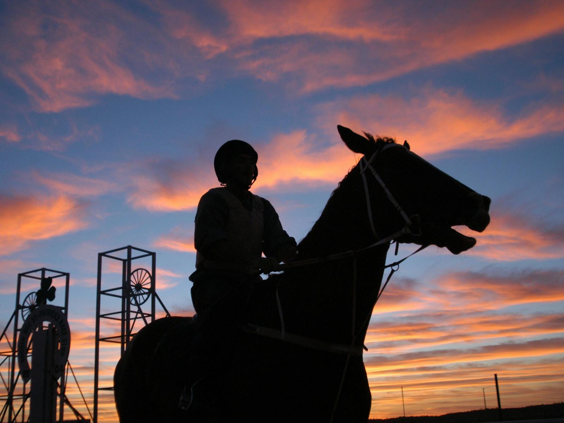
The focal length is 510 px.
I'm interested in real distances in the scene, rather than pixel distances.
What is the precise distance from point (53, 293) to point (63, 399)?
11.4 ft

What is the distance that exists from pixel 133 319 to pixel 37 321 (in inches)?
127

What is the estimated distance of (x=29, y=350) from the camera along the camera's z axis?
655 inches

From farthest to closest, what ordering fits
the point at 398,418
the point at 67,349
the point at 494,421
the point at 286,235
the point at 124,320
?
the point at 398,418 > the point at 494,421 > the point at 124,320 > the point at 67,349 > the point at 286,235

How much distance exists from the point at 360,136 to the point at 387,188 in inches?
20.3

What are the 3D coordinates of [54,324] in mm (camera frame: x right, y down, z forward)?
(-6457, 3211, 14523)

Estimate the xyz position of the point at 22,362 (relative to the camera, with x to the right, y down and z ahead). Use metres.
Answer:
(-8.12, 4.74, 16.06)

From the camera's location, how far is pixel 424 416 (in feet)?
102

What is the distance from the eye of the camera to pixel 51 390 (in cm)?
1371

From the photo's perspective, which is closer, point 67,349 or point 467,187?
point 467,187

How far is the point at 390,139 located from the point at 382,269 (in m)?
0.99

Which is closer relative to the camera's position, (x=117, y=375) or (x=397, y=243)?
(x=397, y=243)

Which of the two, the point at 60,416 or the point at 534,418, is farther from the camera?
the point at 534,418

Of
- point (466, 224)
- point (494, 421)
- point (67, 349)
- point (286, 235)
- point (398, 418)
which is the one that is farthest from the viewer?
point (398, 418)

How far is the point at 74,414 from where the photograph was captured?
1577 cm

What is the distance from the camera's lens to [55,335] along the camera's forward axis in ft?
46.6

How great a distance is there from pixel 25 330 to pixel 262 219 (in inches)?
555

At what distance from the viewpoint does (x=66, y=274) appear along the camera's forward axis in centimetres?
1889

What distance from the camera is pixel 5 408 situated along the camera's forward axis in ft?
59.2

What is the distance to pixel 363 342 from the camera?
3445mm

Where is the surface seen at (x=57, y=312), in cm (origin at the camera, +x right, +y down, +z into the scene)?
(-650, 292, 1485)

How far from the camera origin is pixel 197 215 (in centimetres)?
429

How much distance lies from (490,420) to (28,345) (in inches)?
742
